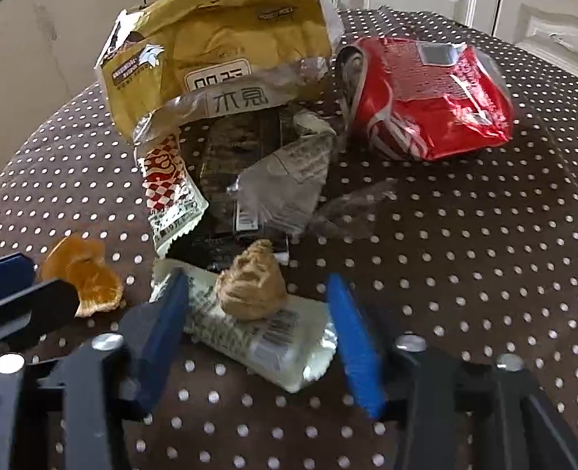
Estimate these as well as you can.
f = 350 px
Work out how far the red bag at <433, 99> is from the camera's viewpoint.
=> Close to 16.9 cm.
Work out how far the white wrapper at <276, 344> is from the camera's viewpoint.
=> Close to 12.1 cm.
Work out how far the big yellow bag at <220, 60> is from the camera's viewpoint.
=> Close to 16.2 cm.
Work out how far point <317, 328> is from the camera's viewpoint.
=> Close to 12.7 cm.
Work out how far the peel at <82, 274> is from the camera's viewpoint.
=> Close to 13.5 cm.
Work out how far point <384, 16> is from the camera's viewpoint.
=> Close to 29.9 cm.
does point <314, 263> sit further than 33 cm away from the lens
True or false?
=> False.
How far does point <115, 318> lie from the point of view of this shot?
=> Around 13.2 cm.
